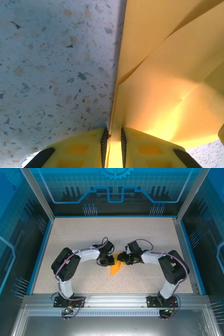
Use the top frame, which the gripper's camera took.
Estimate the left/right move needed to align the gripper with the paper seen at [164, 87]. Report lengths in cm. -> right 3.3 centimeters
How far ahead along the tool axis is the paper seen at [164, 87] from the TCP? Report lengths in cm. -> 1.0 centimeters
